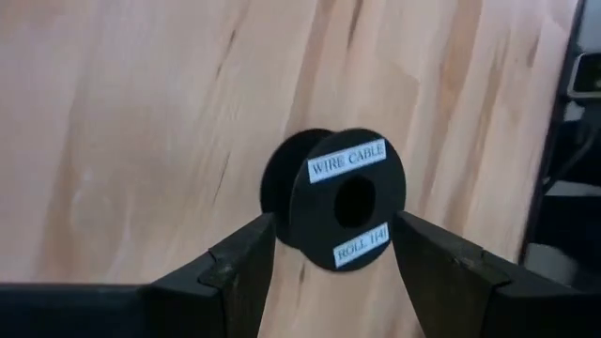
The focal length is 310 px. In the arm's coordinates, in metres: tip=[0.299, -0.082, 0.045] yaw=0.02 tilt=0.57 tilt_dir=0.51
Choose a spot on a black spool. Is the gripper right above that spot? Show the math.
Black spool: at (346, 199)
Going straight down, the gripper lands at: (300, 212)
Offset right in the image ≈ 0.029 m
Offset up in the image ≈ 0.002 m
Image right, in the arm's axes = (cos(yaw), sin(yaw)) = (cos(0.02), sin(0.02)) = (1.000, 0.020)
Image up, in the arm's axes = (-sin(yaw), cos(yaw)) = (-0.020, 1.000)
Move = offset right × image right + offset up × image up = 0.029 × (1.000, 0.020) + 0.002 × (-0.020, 1.000) = (0.029, 0.003) m
New position = tip + move = (0.299, -0.082) + (0.029, 0.003) = (0.328, -0.079) m
Distance to move = √(0.029² + 0.003²) = 0.029 m
Lined up (within 0.02 m)? 0.029 ≥ 0.02, so no
